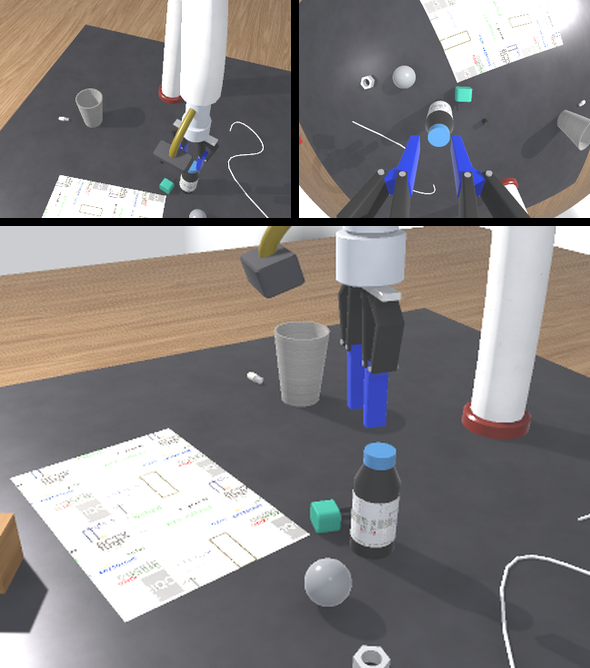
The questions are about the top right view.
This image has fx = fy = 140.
Does reaching the cap mean moving the hand left or right?
[1] right [2] left
Answer: 1
You're looking through the wrist camera. How would you move to aim straight at the charger seen at 463,95?
[1] left by 0.050 m, down by 0.023 m [2] left by 0.050 m, up by 0.023 m [3] right by 0.050 m, up by 0.023 m [4] right by 0.050 m, down by 0.023 m
Answer: 3
My fingers vs the cup: how far apart, left to right?
[1] right by 0.327 m [2] left by 0.327 m
Answer: 1
Would you say the sheet of paper is left or right of the gripper?
[1] right [2] left
Answer: 1
Looking at this frame, should the TCP go left to align with the nut?
[1] Yes [2] No
Answer: 1
need to line up on the ball, how much each way
[1] left by 0.054 m, up by 0.057 m [2] left by 0.054 m, down by 0.057 m [3] right by 0.054 m, down by 0.057 m [4] right by 0.054 m, up by 0.057 m
Answer: 1
What forward advance puts the fingertips level with the bottle?
[1] 0.026 m [2] 0.083 m [3] 0.038 m [4] 0.056 m
Answer: 4
Give me the side offset to the bottle, measured from the fingertips.
Answer: Right by 0.006 m.
